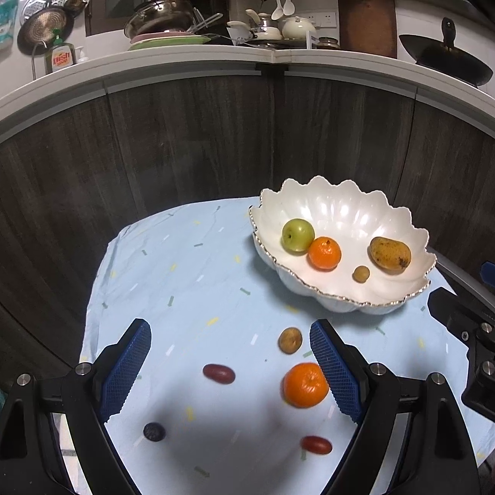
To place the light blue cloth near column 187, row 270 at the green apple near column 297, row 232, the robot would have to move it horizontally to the right in the image.
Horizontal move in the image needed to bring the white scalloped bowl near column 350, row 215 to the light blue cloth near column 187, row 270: left.
